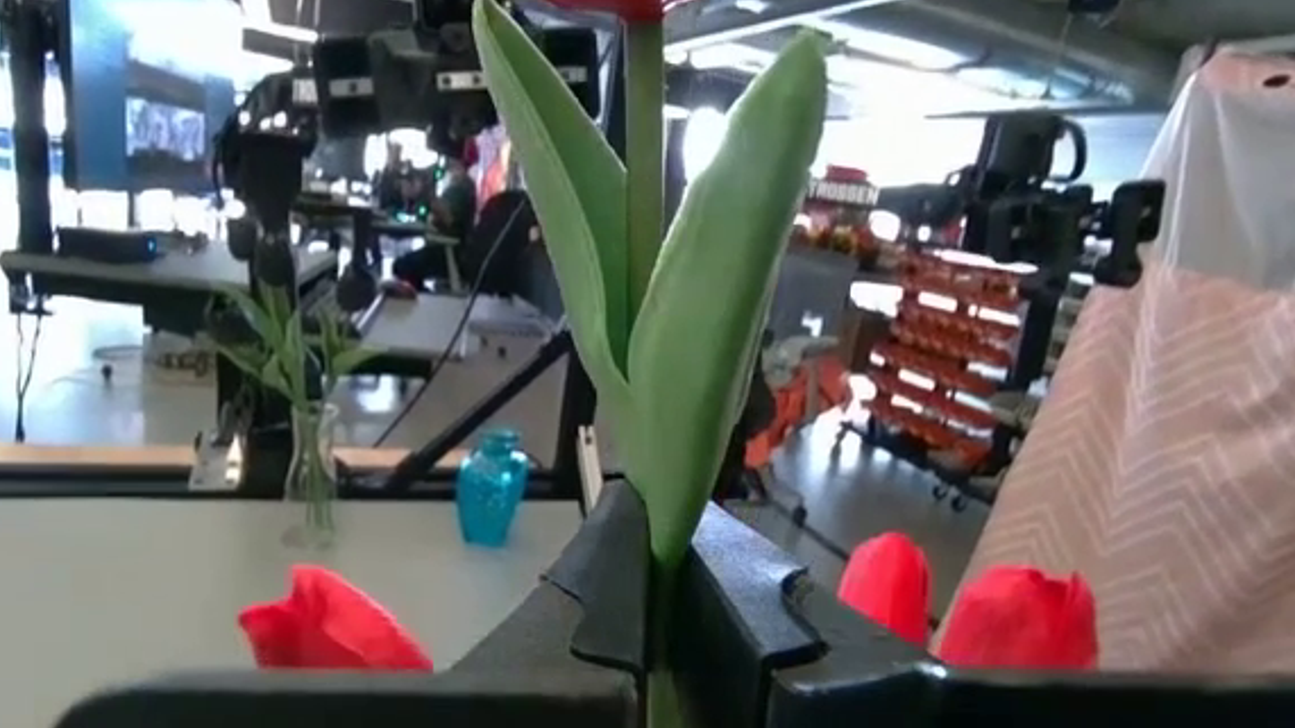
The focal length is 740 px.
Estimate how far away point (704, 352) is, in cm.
8.8
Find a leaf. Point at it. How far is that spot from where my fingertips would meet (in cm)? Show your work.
Where the fingertips would meet: at (652, 533), depth ≈ 11.0 cm
Leaf: at (711, 286), depth ≈ 8.7 cm
Ahead = object depth - fingertip depth = 8.7 - 11.0 = -2.3 cm
Right of the fingertips ≈ 0.5 cm
Down from the fingertips ≈ -3.3 cm
Straight-line distance = √(ahead² + right² + down²) = √((-2.3)² + 0.5² + (-3.3)²) = 4.1 cm
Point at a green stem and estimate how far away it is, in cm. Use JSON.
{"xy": [640, 32], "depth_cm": 9.8}
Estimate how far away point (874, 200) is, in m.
0.86
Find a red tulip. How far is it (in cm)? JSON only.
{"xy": [1023, 615], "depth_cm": 15.3}
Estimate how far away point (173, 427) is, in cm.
301.2
